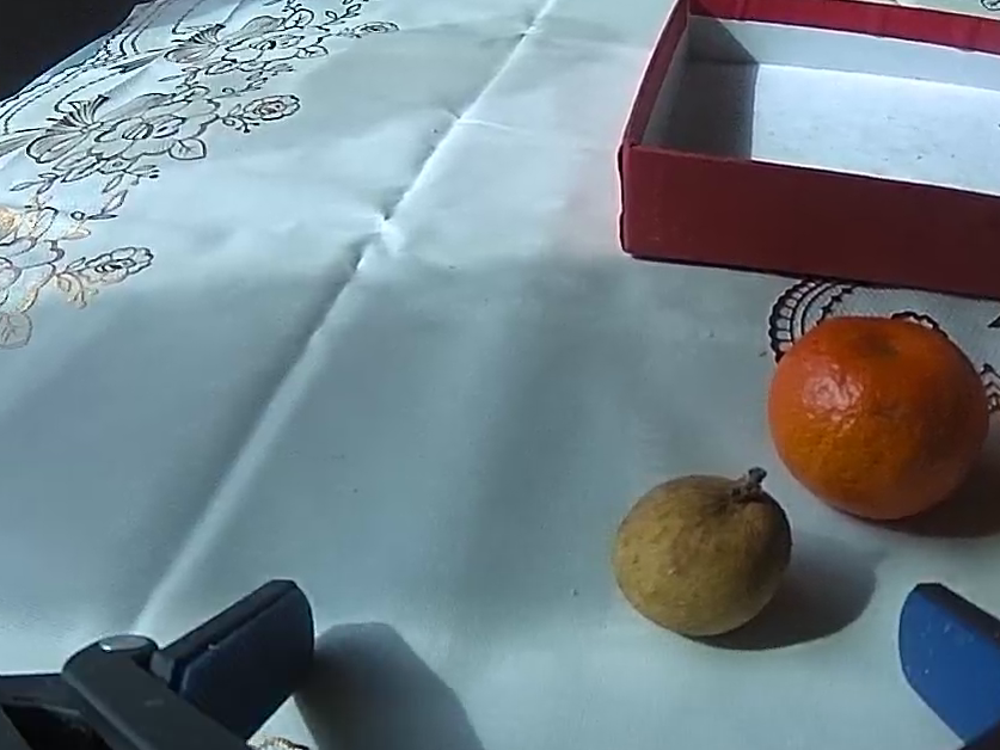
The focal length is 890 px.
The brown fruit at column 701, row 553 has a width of 1.2 inches.
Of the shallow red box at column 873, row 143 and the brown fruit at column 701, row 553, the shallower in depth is the brown fruit.
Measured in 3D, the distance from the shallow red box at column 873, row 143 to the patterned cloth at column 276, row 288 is 8.5 inches.
